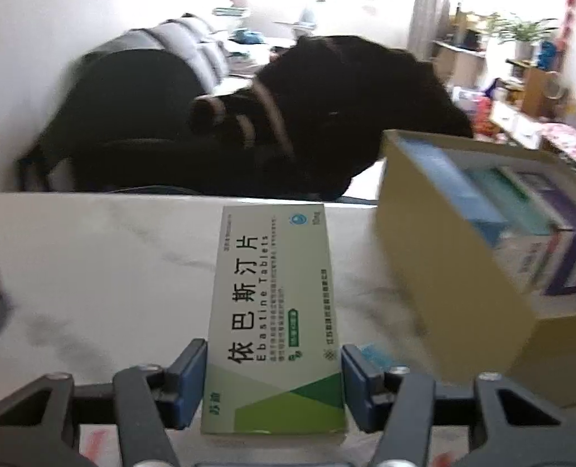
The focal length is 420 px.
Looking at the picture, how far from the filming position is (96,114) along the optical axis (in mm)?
982

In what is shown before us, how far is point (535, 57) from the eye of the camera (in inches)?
106.28

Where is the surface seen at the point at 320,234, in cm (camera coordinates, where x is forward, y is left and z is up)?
(17.5, -1.4, 0.0)

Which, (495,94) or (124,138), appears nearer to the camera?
(124,138)

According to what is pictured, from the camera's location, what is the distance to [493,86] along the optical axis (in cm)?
316.8

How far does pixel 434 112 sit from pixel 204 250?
2.628 ft

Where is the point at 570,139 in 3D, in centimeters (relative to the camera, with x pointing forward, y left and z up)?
(224.1, -187.9, 65.1)

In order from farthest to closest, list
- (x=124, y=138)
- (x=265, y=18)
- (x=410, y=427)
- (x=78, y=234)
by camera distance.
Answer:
1. (x=265, y=18)
2. (x=124, y=138)
3. (x=78, y=234)
4. (x=410, y=427)

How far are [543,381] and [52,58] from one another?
48.43 inches

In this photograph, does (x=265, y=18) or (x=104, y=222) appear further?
(x=265, y=18)

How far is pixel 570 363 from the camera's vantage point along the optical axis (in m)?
0.226

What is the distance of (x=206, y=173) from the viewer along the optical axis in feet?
3.636

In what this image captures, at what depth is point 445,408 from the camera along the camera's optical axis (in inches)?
3.65

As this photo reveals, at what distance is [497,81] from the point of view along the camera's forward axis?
3.099 meters

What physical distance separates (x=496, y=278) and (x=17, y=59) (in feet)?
3.375

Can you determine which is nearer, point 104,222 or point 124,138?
point 104,222

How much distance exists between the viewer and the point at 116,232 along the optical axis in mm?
418

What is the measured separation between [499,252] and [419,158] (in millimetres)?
121

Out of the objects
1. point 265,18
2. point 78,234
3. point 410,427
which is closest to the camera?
point 410,427

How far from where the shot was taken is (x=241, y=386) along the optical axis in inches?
5.15

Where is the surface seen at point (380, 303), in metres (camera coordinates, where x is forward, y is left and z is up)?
(0.364, -0.083, -0.063)

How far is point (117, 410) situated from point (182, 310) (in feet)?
0.861

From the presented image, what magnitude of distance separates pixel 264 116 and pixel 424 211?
0.637m
